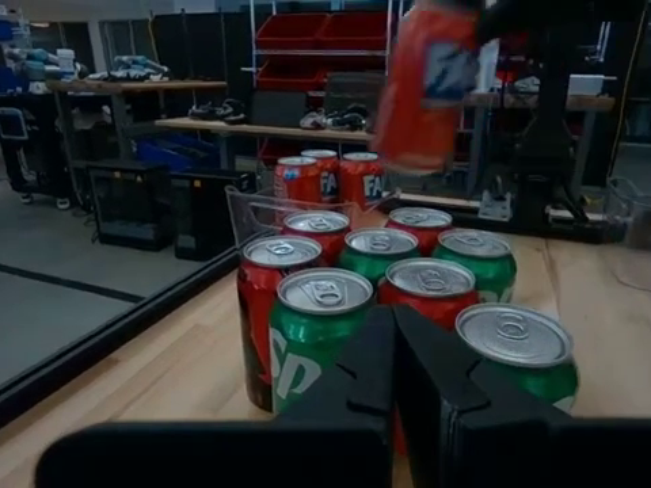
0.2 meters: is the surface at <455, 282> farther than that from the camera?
yes
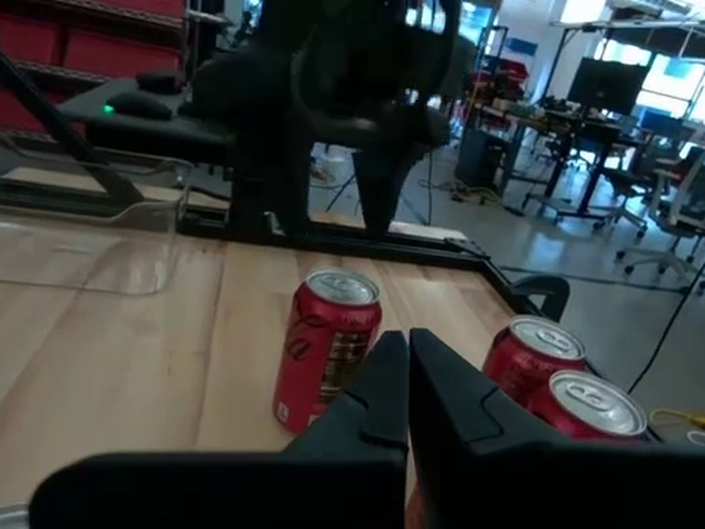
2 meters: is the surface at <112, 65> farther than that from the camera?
yes
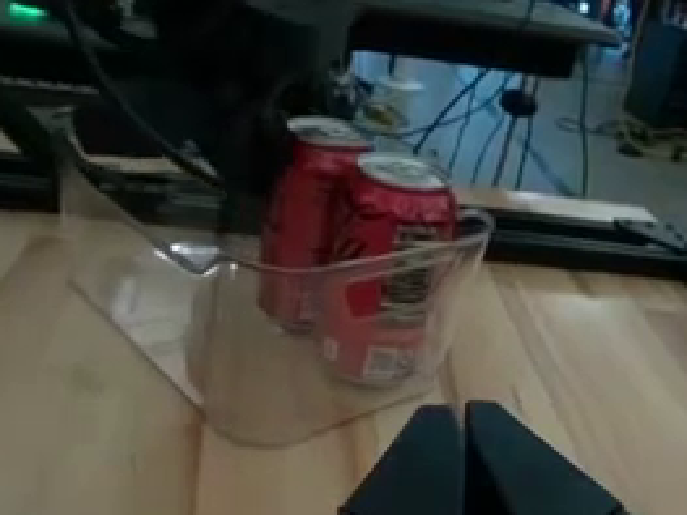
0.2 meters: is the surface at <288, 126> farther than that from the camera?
yes
